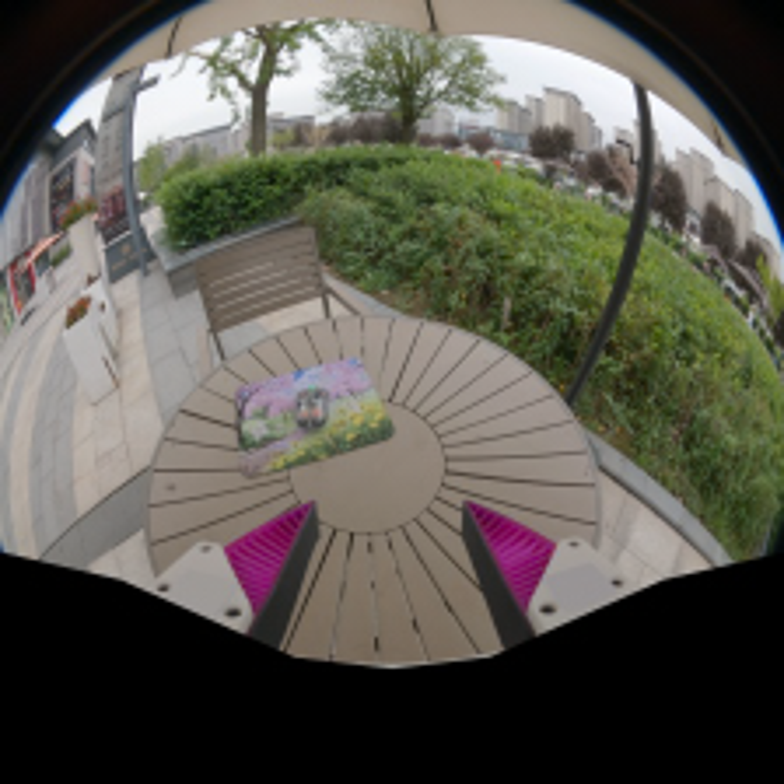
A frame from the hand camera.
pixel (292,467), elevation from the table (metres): 0.00
